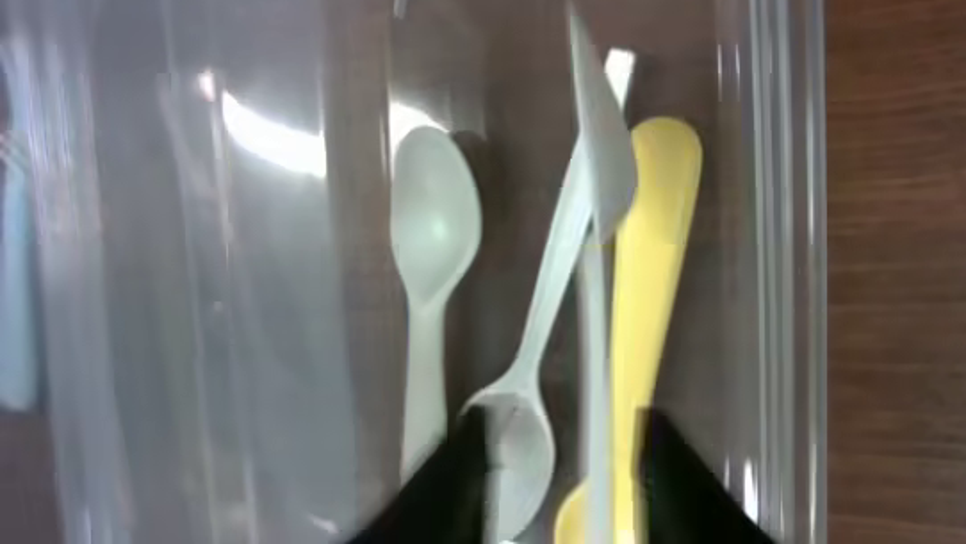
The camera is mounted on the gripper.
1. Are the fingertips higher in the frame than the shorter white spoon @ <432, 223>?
no
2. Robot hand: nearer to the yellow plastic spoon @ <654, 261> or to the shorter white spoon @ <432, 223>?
the yellow plastic spoon
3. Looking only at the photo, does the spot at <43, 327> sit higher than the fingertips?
yes
